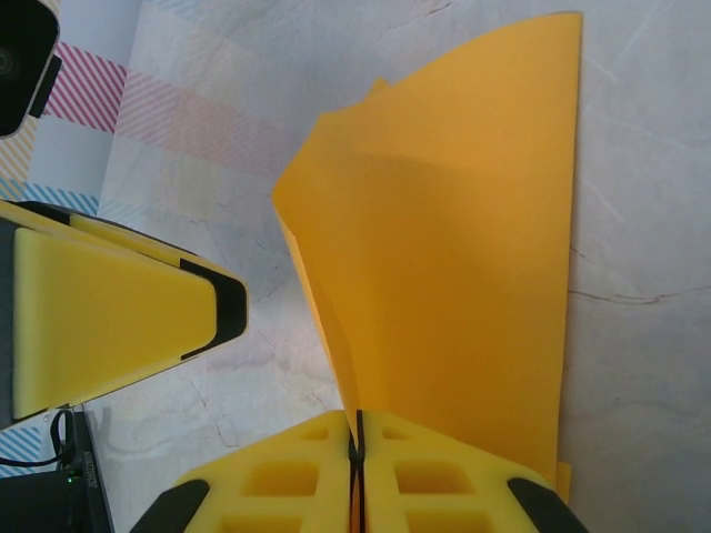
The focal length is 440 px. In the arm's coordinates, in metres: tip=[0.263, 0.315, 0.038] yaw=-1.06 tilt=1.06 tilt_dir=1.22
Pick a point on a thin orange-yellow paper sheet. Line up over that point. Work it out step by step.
Thin orange-yellow paper sheet: pixel (423, 197)
Where the gripper would land: (436, 424)
Gap right in the picture ≈ 0.002 m
Gap up in the picture ≈ 0.061 m
Picture right, in the arm's axes = (cos(yaw), sin(yaw)) = (cos(-1.06), sin(-1.06)) = (0.489, -0.872)
Picture up, in the arm's axes = (-sin(yaw), cos(yaw)) = (0.872, 0.489)
Move = gap right × picture right + gap up × picture up = 0.002 × (0.489, -0.872) + 0.061 × (0.872, 0.489) = (0.054, 0.028) m
Goal = tip + move = (0.263, 0.315) + (0.054, 0.028) = (0.317, 0.343) m
Distance to move = √(0.054² + 0.028²) = 0.061 m
Already lined up (within 0.02 m)? 0.061 ≥ 0.02, so no
